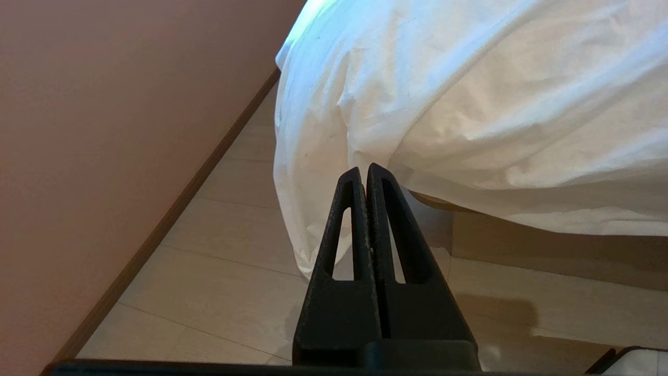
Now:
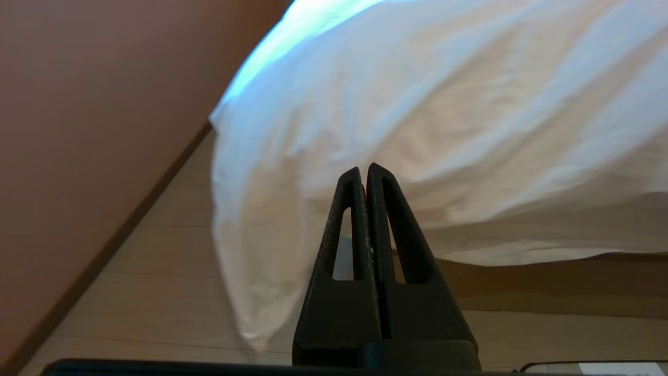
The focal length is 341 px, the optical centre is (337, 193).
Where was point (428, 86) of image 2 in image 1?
[499, 25]
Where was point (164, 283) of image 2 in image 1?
[242, 212]
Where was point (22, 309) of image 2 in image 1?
[136, 222]
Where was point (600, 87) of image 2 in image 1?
out of view
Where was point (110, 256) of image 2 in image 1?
[200, 183]
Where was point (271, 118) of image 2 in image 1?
[324, 64]
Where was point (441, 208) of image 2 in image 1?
[501, 169]
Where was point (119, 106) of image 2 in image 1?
[202, 44]
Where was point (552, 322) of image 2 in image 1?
[637, 296]
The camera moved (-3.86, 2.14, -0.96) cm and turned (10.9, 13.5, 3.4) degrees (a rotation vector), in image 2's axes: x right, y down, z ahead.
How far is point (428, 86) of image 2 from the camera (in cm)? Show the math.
Same point in image 1: (499, 25)
Lens distortion: small
Without the rotation = (499, 25) rotated by (-10.9, -13.5, -3.4) degrees = (395, 103)
Parallax in x = 395 - 428 = -33 px
Pixels from centre = 395 - 337 = 58 px
Depth = (focal length × move right - pixels from centre × move ahead) / parallax = (341 × (-3.86) - 58 × (-0.96)) / (-33) = (-1316.26 - (-55.68)) / (-33) = -1260.58 / (-33) = 38.2 cm
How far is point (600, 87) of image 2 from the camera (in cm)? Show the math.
Same point in image 1: out of view, so can't triangulate
Depth ≈ 37.3 cm
